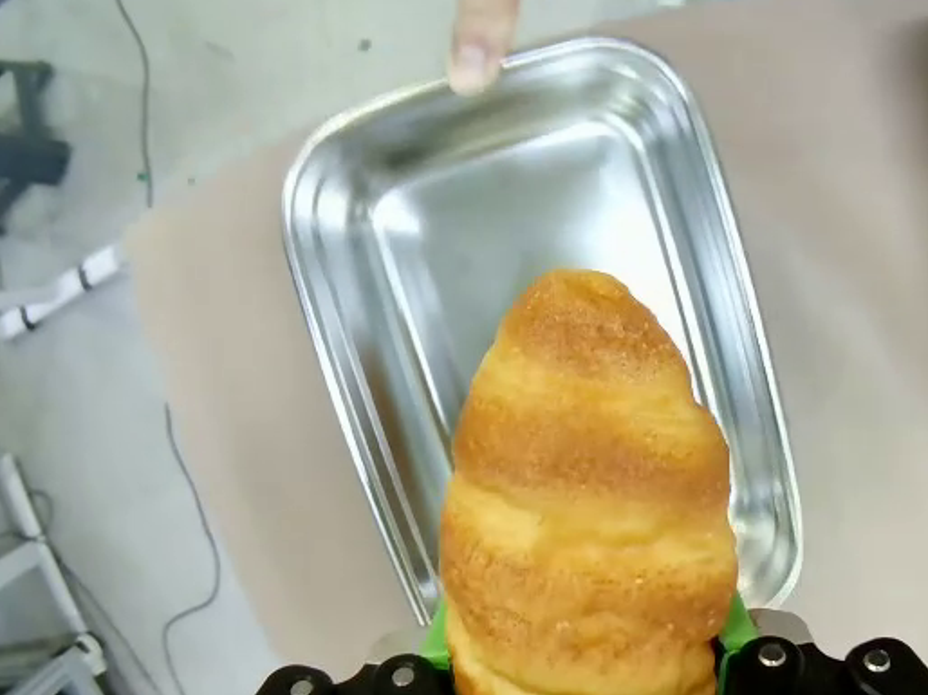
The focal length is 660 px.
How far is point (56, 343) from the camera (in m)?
1.165
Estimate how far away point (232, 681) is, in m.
1.309
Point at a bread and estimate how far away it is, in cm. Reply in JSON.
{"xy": [587, 522], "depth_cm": 9.8}
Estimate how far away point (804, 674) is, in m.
0.099
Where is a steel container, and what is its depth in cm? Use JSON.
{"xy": [504, 233], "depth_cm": 22.9}
